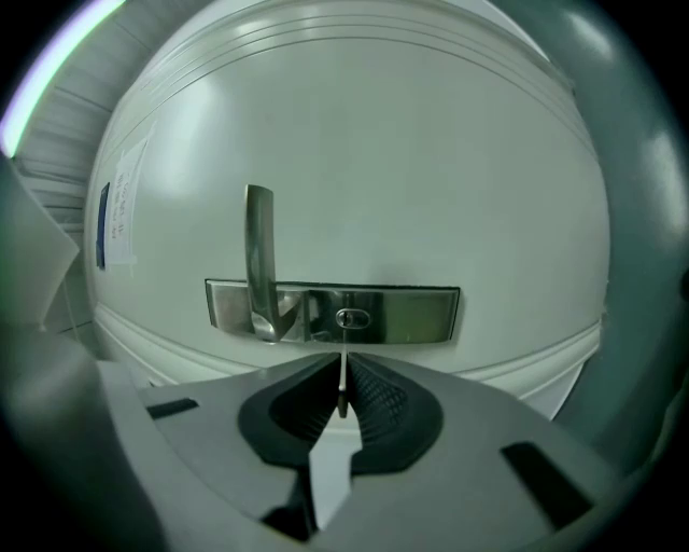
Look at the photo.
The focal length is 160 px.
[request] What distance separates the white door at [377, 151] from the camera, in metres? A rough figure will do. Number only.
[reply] 0.15
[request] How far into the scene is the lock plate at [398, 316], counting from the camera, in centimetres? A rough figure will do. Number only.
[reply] 17
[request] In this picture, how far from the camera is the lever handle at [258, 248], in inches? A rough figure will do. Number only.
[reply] 5
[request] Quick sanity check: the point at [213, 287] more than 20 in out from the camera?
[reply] No
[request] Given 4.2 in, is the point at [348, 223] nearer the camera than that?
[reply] No
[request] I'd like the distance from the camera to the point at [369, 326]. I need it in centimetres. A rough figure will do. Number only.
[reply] 17
